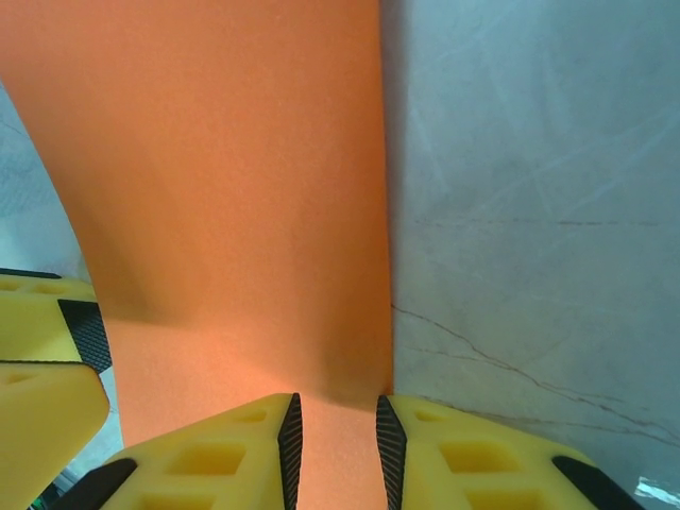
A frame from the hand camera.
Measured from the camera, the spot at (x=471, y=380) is 7.7 centimeters away.
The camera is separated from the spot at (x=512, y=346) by 7.0 centimeters.
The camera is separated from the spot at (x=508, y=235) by 6.3 centimeters.
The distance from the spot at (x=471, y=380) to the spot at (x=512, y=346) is 1.1 centimeters.
